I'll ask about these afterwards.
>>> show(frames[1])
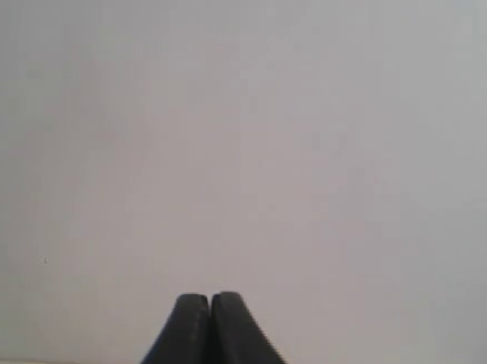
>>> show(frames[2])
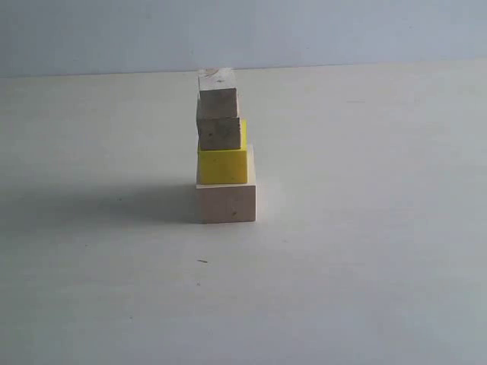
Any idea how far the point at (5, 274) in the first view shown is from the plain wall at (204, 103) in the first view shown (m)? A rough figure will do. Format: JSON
{"answer_m": 0.36}

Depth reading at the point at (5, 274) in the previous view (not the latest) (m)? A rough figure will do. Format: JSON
{"answer_m": 0.73}

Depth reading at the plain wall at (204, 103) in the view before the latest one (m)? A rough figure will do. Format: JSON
{"answer_m": 0.65}

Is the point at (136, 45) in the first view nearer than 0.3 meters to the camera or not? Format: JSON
{"answer": false}

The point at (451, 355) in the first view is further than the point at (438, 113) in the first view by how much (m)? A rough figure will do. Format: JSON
{"answer_m": 0.12}

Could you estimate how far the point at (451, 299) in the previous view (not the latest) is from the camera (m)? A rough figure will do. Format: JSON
{"answer_m": 0.75}

